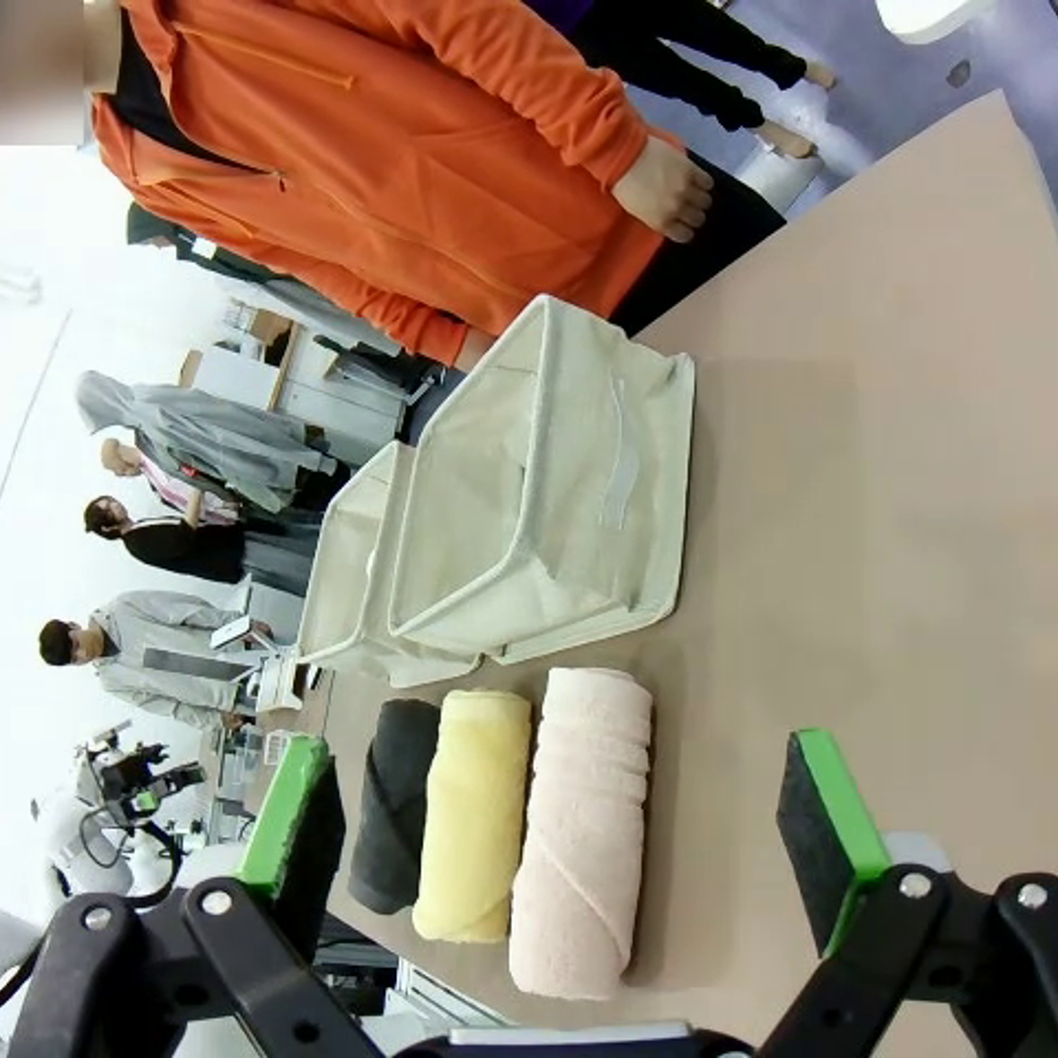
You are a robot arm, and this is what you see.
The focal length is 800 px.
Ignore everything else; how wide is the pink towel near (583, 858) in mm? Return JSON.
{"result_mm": 74}
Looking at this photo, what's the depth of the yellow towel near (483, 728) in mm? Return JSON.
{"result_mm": 639}
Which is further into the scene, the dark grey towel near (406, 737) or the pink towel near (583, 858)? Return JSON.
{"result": "dark grey towel"}
